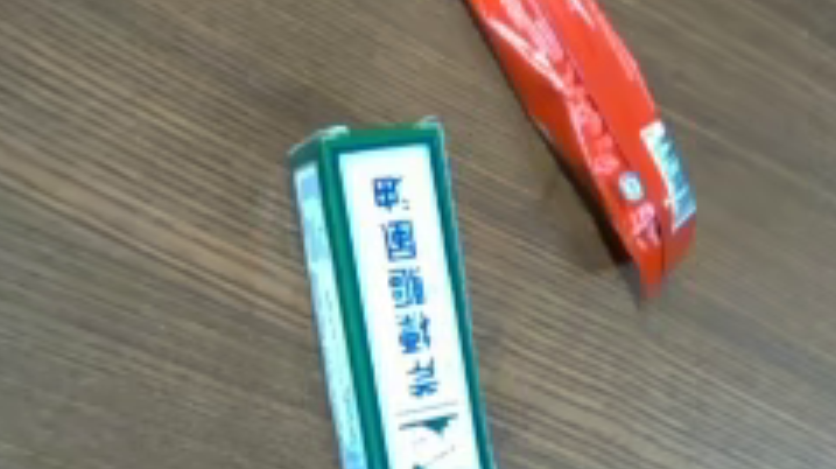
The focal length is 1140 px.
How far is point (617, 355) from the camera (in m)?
0.324
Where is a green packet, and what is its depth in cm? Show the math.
Location: (372, 187)
Edge pixels: (321, 334), (466, 311)
Span in pixels = sqrt((466 - 321)**2 + (334 - 311)**2) = 147 px
True span ~ 3.6 cm
Depth = focal length * true span / span in pixels = 1140 * 3.6 / 147 = 27.9 cm
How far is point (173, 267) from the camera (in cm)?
28.4
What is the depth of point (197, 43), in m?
0.288
